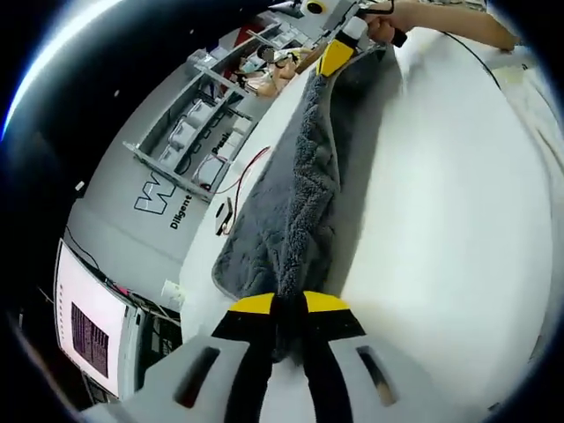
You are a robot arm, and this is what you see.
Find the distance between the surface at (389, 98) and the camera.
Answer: The surface at (389, 98) is at a depth of 172 mm.
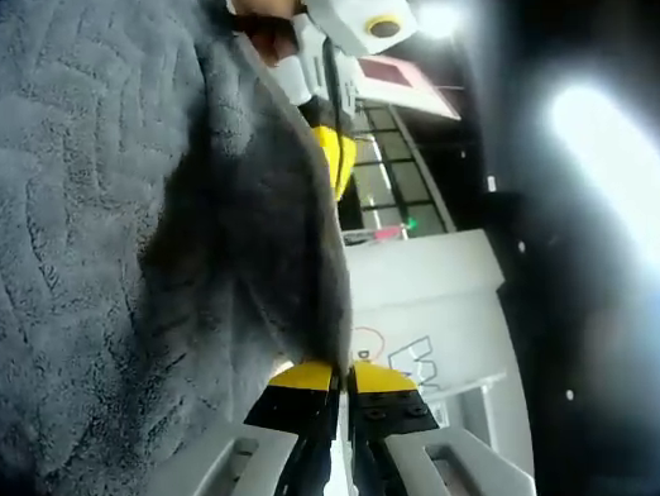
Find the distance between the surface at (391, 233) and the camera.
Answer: The surface at (391, 233) is at a depth of 2796 mm.
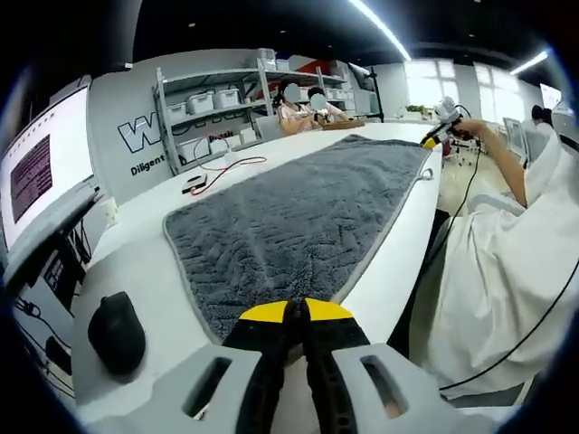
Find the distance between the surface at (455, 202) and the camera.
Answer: The surface at (455, 202) is at a depth of 1612 mm.
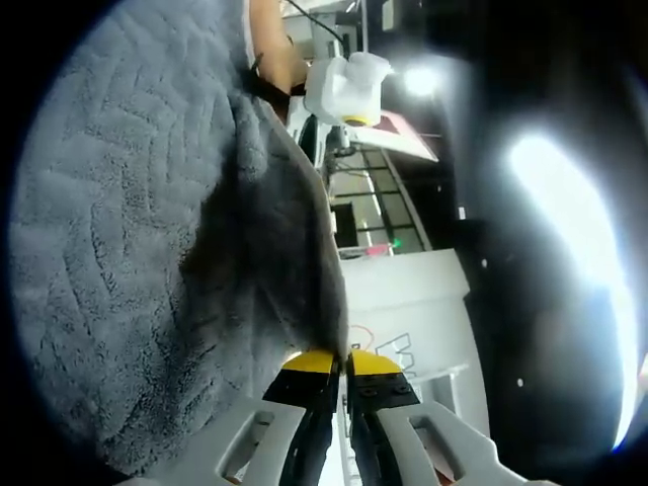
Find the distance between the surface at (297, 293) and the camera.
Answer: The surface at (297, 293) is at a depth of 126 mm.
